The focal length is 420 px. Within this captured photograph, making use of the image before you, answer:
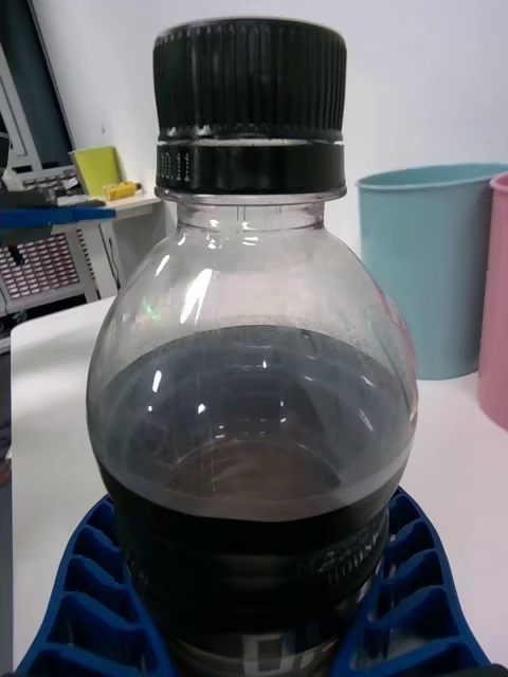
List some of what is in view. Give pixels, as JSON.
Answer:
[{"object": "bottle", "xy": [253, 423]}]

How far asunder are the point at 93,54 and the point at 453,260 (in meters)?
2.02

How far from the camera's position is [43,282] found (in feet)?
10.29

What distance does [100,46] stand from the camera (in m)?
1.69

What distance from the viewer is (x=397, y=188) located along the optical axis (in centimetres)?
40.9

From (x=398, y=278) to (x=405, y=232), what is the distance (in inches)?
2.08

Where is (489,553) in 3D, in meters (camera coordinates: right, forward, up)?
(0.170, 0.291, -0.150)

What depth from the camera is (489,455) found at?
1.223ft

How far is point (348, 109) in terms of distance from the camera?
661 mm

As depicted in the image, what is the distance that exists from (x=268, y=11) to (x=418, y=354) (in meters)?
0.69

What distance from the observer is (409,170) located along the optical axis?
0.52 metres

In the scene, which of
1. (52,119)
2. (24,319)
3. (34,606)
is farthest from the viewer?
(24,319)

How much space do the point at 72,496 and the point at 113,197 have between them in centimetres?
161.1

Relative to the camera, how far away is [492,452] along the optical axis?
0.38 metres

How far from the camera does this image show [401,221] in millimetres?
423

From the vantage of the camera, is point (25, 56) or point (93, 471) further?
point (25, 56)

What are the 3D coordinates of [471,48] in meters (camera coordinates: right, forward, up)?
(0.255, 0.472, 0.337)
